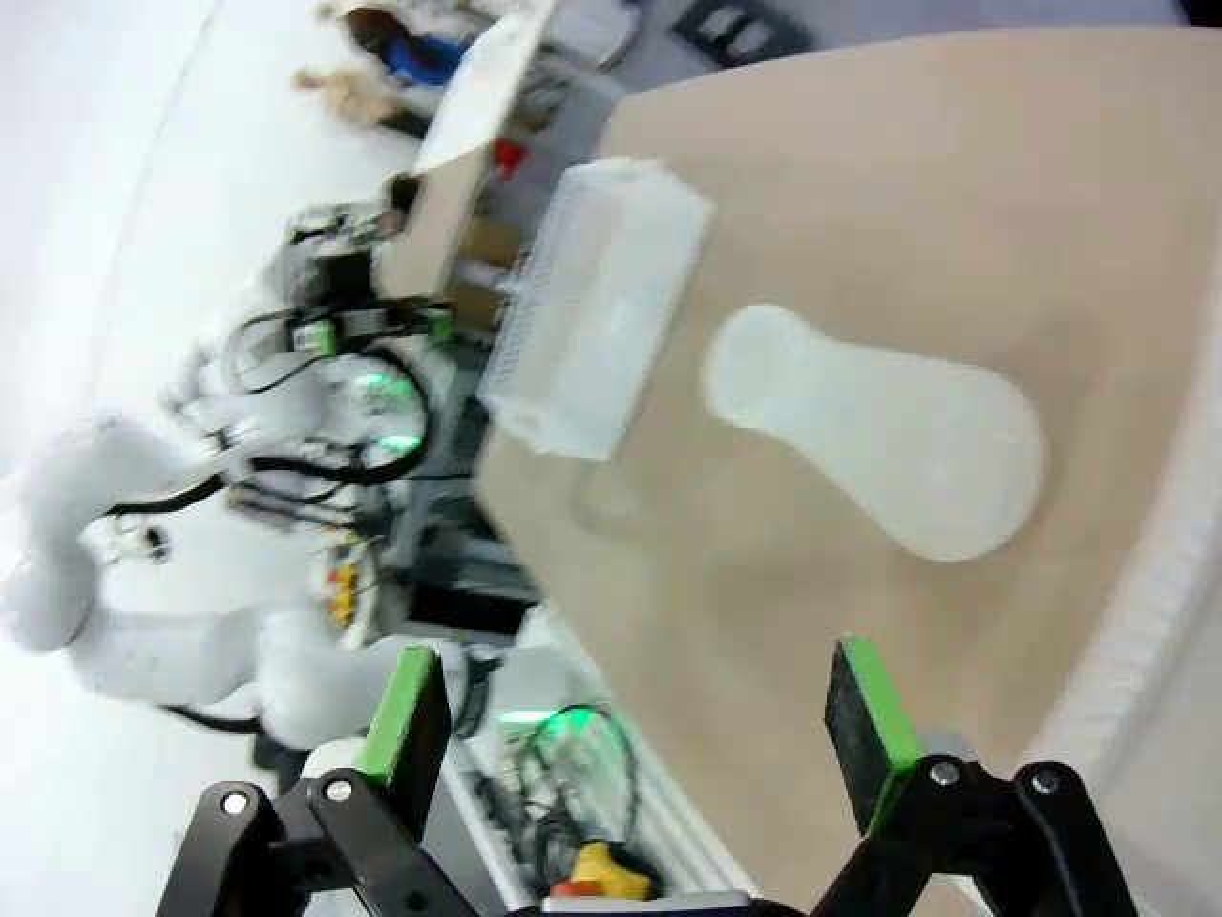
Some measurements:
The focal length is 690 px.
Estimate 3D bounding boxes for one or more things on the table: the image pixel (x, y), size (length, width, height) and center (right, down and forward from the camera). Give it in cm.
1. white plastic bottle: [946, 457]; [8.2, 7.1, 17.2]; [13.0, -1.1, 28.3] cm

